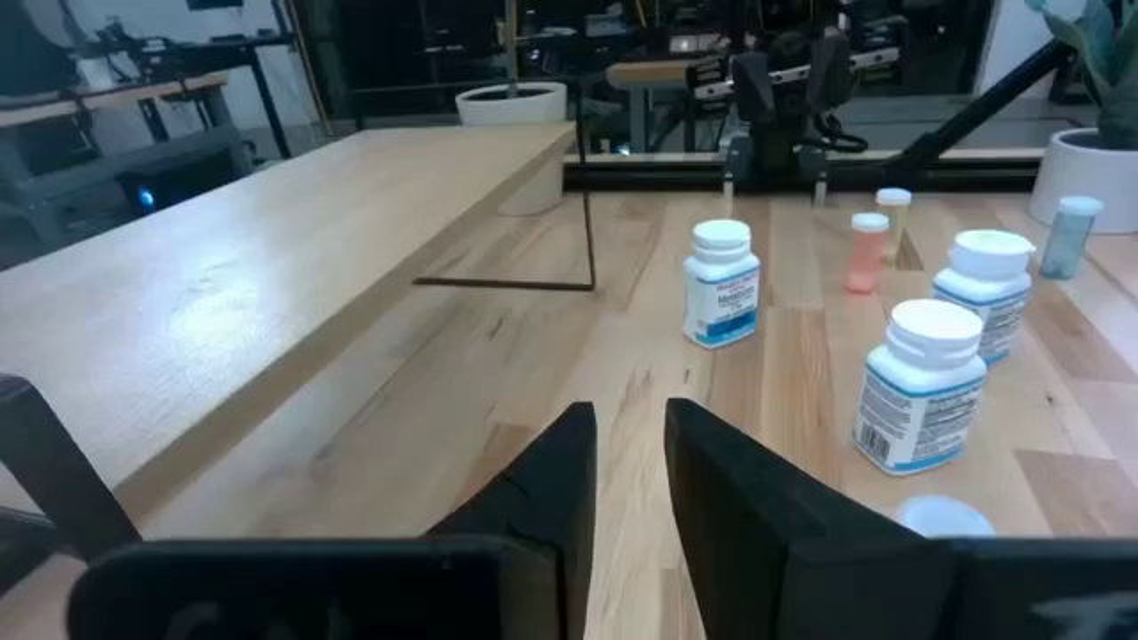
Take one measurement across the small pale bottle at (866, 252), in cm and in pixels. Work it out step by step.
Physical size ≈ 6.5 cm
Endpoints: (863, 291), (871, 213)
Size in the image = sqrt((871 - 863)^2 + (291 - 213)^2) = 78 px
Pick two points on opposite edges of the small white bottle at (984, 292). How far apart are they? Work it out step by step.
Physical size ≈ 5.4 cm
Endpoints: (937, 276), (1025, 307)
Size in the image = sqrt((1025 - 937)^2 + (307 - 276)^2) = 93 px
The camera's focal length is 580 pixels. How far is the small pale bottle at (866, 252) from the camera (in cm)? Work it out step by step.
Depth = focal length * physical size / size in the image = 580 * 6.5 / 78 = 48.3 cm
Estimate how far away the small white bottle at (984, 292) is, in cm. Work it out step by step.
Depth = focal length * physical size / size in the image = 580 * 5.4 / 93 = 33.7 cm
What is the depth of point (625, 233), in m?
0.636
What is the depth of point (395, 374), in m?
0.436
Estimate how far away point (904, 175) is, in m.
0.670
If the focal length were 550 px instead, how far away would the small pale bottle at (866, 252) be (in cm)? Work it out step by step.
Depth = focal length * physical size / size in the image = 550 * 6.5 / 78 = 45.8 cm
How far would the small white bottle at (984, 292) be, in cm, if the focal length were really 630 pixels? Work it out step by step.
Depth = focal length * physical size / size in the image = 630 * 5.4 / 93 = 36.6 cm
